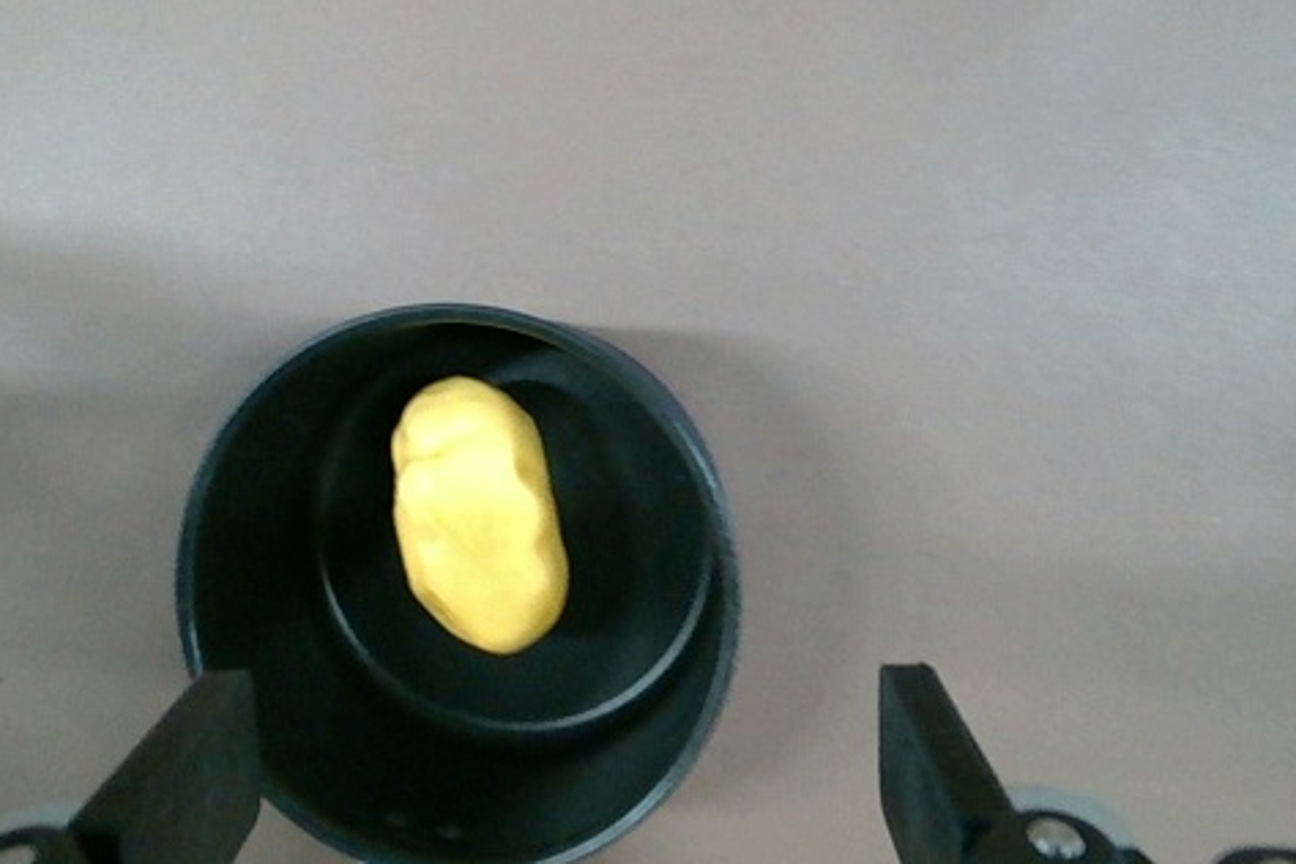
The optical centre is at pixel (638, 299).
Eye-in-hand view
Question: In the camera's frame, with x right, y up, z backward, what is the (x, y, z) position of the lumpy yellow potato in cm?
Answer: -5.1, -6.8, -33.7

